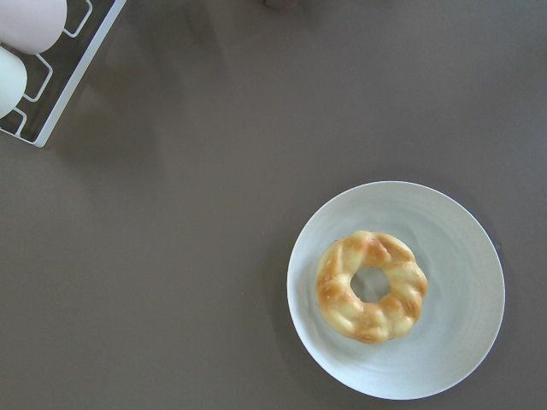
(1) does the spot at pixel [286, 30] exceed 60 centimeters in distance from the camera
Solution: no
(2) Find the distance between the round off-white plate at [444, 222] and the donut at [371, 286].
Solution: 9.3 centimeters
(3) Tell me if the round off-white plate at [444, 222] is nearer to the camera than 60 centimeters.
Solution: yes
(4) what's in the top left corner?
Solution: a white wire rack holding cups
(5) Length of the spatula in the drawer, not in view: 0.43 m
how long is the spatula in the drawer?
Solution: The spatula in the drawer is 0.43 m long.
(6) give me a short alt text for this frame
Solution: Ring-shaped pastry on a white plate, grey table
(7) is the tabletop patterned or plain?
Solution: plain, no pattern
